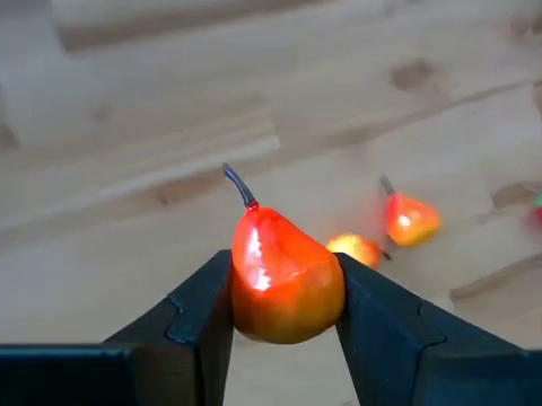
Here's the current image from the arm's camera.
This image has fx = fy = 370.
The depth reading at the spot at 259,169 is twenty-four centimetres.
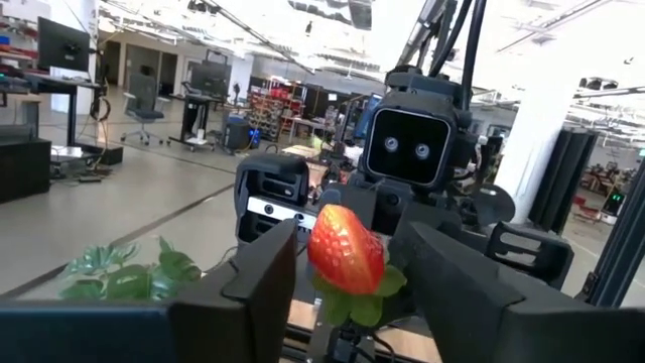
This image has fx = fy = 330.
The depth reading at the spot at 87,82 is three hundred sixty-two centimetres.
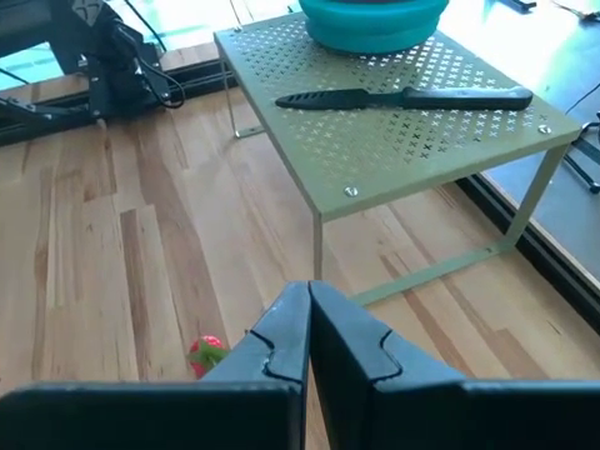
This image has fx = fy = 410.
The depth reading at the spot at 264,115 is thirty-six centimetres.
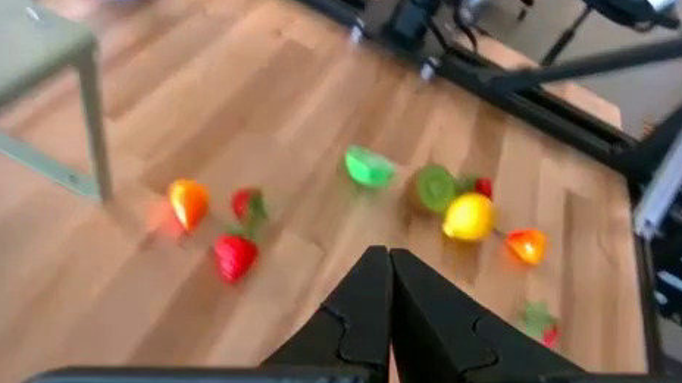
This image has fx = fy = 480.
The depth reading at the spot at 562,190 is fifty-seven centimetres.
